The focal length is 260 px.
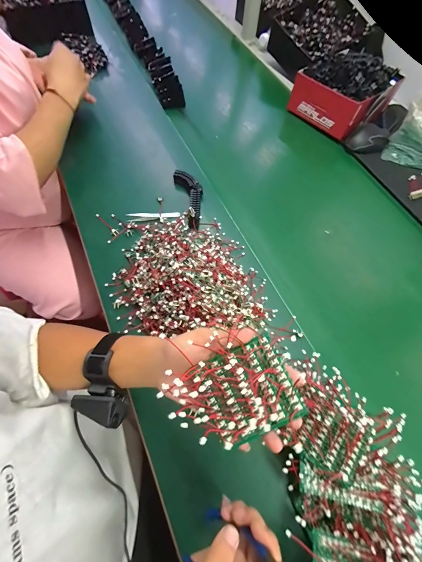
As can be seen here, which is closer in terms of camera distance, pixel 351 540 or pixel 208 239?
pixel 351 540

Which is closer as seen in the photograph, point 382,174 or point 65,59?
point 65,59

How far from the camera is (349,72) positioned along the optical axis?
0.664m

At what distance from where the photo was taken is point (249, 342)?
0.851 ft

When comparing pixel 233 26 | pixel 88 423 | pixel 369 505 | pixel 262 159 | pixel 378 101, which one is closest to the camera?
pixel 369 505

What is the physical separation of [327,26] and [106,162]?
80.7 cm

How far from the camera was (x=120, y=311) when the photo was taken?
1.467 ft

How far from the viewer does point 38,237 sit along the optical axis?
2.111 feet

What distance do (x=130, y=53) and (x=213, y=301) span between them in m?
1.027

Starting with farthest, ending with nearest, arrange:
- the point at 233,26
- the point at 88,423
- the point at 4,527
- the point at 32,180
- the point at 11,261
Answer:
the point at 233,26 > the point at 11,261 > the point at 32,180 > the point at 88,423 > the point at 4,527

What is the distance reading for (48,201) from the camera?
620mm

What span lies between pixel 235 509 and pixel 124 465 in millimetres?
257

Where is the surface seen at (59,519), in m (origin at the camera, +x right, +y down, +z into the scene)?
(-0.136, 0.216, 0.229)

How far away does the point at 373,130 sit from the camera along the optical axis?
68.5 cm

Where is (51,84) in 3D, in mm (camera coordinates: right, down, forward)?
(-311, -381, 510)

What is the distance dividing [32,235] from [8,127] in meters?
0.231

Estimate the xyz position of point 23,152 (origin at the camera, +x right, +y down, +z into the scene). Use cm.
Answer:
(-34.9, -23.9, 48.5)

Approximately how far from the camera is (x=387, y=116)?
823mm

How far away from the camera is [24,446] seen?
0.219 metres

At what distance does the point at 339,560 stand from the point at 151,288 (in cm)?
42.1

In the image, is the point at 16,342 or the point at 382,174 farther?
the point at 382,174

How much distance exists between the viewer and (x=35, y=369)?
304mm

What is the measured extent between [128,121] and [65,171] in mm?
244
